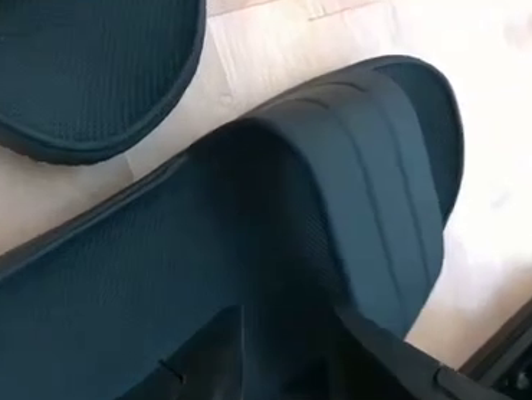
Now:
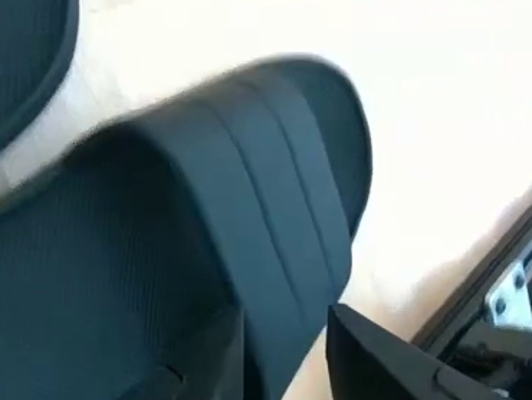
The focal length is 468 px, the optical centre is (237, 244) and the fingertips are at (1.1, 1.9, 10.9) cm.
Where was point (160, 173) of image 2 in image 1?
[283, 165]
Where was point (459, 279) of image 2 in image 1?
out of view
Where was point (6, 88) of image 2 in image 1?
[142, 86]
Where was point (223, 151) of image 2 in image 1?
[341, 149]
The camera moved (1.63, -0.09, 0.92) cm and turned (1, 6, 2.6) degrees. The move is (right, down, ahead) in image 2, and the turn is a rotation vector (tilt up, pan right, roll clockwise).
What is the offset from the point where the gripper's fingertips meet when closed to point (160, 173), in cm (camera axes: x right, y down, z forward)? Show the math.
Same point in image 1: (283, 165)
Lens distortion: small
Without the rotation = (283, 165) rotated by (-1, -6, -2.6) degrees = (230, 173)
Disparity in x = 230 - 160 = 70 px
Pixels from centre = 230 - 237 = -7 px
Depth = (focal length * move right - pixels from centre * move ahead) / disparity = (468 * 1.63 - (-7) * 0.92) / 70 = (762.84 - (-6.44)) / 70 = 769.28 / 70 = 11.0 cm
Right of the camera = (x - centre x) * depth / focal length = (160 - 237) * 11.0 / 468 = -1.8 cm
Down from the camera = (y - centre y) * depth / focal length = (173 - 244) * 11.0 / 468 = -1.7 cm
Offset = (right, down, depth) - fingertips = (-1.8, -1.7, 11.0) - (1.1, 1.9, 10.9) = (-2.9, -3.6, 0.1) cm
Is that point where the fingertips would close? no
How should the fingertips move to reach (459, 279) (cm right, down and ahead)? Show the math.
Same point in image 1: out of view, so can't triangulate
Depth by eye ≈ 30.4 cm
Right of the camera = (x - centre x) * depth / focal length = (459 - 237) * 30.4 / 468 = 14.4 cm
Down from the camera = (y - centre y) * depth / focal length = (279 - 244) * 30.4 / 468 = 2.3 cm
Offset = (right, down, depth) - fingertips = (14.4, 2.3, 30.4) - (1.1, 1.9, 10.9) = (13.3, 0.4, 19.5) cm
Is that point where the fingertips would close? no
